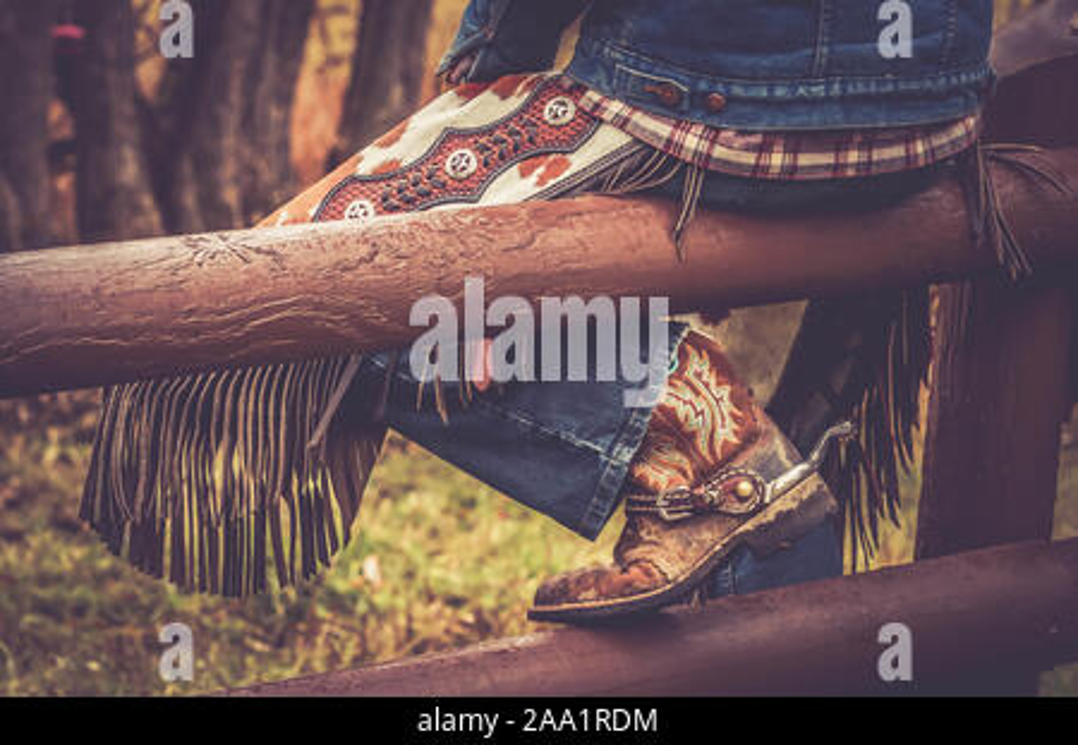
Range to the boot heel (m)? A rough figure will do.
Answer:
1.8 m
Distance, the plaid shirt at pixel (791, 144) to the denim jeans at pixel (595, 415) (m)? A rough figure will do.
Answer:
0.3 m
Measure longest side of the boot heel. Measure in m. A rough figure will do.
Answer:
0.1 m
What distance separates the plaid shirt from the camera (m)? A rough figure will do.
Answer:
1.7 m
